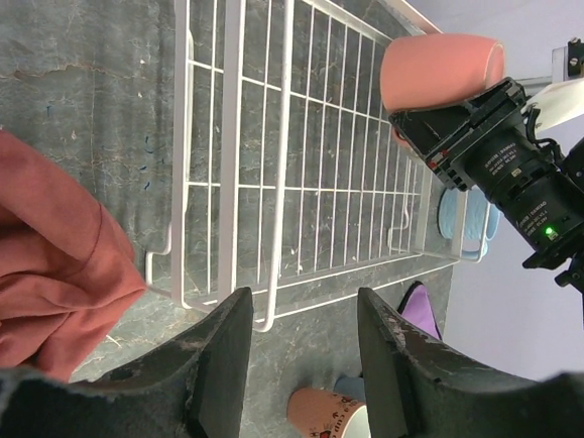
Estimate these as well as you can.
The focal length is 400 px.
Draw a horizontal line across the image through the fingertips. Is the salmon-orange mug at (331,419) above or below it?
Below.
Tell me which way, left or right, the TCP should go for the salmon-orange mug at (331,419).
Right.
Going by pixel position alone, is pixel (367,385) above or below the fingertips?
Below.
